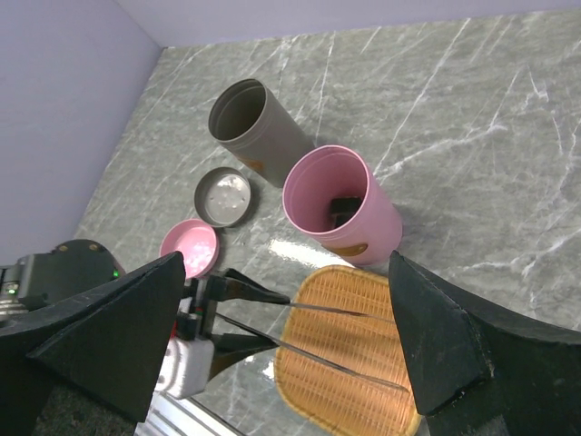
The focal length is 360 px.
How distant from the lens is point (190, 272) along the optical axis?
0.64 metres

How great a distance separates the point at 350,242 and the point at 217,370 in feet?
0.63

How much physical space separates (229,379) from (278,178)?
0.32 meters

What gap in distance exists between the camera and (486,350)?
0.07 m

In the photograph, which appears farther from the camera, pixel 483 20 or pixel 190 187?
pixel 190 187

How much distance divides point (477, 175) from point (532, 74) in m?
0.16

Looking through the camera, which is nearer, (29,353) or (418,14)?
(29,353)

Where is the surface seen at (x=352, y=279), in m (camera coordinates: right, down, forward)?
(0.075, 0.086, 0.484)

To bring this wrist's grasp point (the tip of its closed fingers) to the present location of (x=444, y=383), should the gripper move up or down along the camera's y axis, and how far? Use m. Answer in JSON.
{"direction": "down", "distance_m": 0.025}

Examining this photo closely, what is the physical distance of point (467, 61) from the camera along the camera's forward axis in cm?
53.9

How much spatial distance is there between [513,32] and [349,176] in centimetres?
33.9

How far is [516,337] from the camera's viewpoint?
63 millimetres

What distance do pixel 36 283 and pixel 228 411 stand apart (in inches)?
14.32

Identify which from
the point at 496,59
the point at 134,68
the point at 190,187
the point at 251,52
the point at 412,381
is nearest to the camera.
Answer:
the point at 412,381

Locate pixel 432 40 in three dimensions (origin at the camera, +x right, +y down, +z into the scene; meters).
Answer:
(0.222, -0.289, 0.581)

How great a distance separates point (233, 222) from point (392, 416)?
378 millimetres

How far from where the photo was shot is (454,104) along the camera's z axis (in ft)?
1.72

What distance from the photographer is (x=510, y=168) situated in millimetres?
458

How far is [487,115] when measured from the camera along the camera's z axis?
49.7 cm

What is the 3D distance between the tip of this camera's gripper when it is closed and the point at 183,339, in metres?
0.16

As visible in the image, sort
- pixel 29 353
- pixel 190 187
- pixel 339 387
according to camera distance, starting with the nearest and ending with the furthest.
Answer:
pixel 29 353, pixel 339 387, pixel 190 187

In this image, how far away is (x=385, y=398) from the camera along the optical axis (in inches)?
16.63

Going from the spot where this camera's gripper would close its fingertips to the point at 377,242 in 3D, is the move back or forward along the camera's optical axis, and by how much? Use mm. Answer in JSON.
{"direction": "forward", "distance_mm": 287}

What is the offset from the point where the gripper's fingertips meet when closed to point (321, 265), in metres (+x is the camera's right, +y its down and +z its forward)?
(0.042, 0.055, 0.385)

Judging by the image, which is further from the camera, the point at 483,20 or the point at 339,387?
the point at 483,20

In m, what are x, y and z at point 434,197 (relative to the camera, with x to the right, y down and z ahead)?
(0.189, -0.026, 0.491)

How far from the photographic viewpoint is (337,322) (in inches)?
19.02
